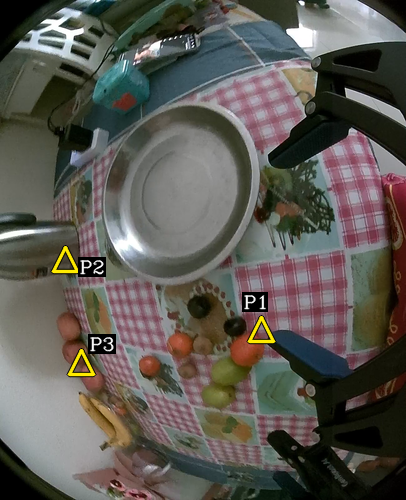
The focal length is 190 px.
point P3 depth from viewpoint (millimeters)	357
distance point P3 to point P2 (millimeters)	284
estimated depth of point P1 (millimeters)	209
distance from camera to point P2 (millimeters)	319
